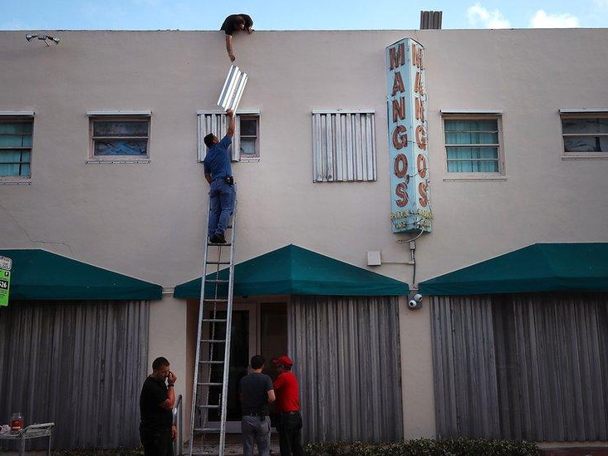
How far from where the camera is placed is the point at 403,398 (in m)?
11.0

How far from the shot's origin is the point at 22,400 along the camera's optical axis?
10787mm

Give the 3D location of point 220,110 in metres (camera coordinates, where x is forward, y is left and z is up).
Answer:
(11.75, 1.42, 1.99)

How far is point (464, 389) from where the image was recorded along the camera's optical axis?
11.1m

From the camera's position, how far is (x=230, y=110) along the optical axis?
1130cm

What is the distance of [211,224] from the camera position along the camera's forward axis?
1096cm

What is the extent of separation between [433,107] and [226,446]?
6.62 metres

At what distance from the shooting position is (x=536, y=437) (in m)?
10.9

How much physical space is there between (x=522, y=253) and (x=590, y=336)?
5.56ft

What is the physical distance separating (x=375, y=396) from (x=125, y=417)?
3931mm

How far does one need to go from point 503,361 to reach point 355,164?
4.01 meters

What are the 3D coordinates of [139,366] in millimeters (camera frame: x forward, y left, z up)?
(10918, 2589, -2189)

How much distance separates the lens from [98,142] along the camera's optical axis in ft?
39.0

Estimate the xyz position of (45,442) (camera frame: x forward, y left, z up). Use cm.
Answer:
(1076, 404, -334)

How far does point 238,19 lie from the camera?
11.8m

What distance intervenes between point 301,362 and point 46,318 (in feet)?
13.7

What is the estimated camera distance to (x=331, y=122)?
11.8 m

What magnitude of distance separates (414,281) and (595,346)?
10.0 ft
